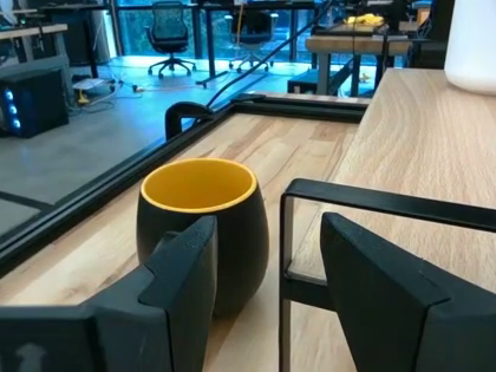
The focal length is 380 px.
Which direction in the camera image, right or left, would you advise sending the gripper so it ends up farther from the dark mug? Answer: Right
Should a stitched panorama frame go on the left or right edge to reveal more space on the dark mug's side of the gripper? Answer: Left
